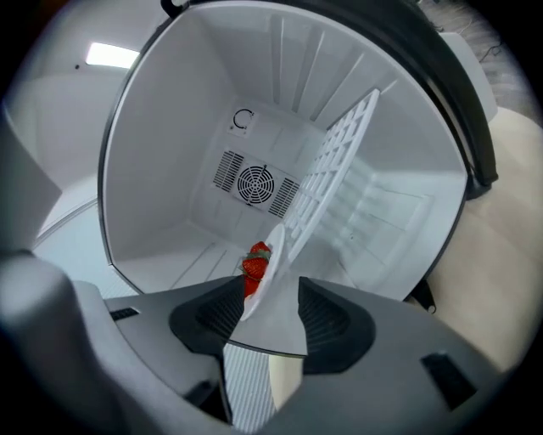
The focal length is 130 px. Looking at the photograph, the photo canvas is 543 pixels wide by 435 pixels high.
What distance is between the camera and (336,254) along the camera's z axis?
297mm

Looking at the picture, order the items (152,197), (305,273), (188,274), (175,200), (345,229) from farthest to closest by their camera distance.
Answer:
(305,273) > (345,229) > (175,200) > (188,274) > (152,197)

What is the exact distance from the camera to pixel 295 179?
27.6 centimetres

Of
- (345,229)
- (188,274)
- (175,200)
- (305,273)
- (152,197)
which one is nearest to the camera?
(152,197)

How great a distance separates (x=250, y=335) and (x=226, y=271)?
0.13 metres

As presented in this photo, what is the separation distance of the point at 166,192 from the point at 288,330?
1.115 feet

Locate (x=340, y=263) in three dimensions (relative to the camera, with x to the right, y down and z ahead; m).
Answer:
(0.163, 0.110, 0.270)

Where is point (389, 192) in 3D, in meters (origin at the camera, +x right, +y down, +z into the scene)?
(0.245, -0.051, 0.208)

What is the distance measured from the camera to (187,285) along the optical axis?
18.0 centimetres

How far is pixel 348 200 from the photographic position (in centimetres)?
28.3

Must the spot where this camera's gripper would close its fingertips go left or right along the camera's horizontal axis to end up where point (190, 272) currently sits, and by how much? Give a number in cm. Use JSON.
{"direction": "left", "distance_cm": 14.3}

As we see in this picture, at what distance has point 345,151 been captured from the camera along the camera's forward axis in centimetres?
11.3

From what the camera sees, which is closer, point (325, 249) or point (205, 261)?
point (205, 261)

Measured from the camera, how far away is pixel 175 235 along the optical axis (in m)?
0.25

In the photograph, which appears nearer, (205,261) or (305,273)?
(205,261)

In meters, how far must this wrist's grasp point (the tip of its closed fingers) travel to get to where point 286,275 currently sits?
0.25

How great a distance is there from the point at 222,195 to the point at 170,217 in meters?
0.13

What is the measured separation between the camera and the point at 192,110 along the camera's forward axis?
0.15m

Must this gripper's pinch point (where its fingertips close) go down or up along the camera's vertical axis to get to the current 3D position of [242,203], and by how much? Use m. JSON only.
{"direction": "up", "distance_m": 0.085}

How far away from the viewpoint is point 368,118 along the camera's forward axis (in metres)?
0.09

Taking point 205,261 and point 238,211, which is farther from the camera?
point 238,211

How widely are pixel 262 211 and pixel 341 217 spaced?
19.5cm

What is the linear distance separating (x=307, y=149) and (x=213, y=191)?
23.7 centimetres

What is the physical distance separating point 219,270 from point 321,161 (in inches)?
11.04

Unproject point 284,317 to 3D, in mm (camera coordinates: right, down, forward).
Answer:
(26, 194, 210)

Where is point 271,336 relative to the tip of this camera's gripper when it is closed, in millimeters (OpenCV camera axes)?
(7, 143, 60)

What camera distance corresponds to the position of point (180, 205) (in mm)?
260
